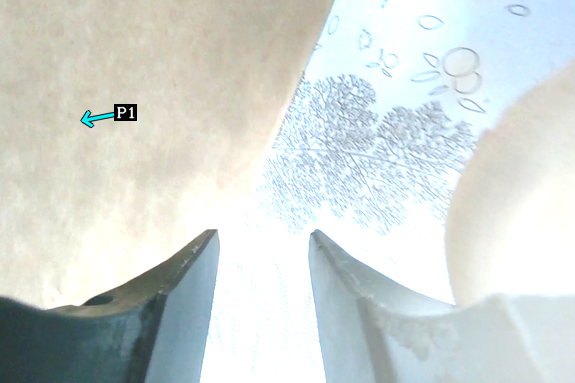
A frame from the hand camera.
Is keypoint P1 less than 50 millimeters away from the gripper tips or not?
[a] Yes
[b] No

[b] No

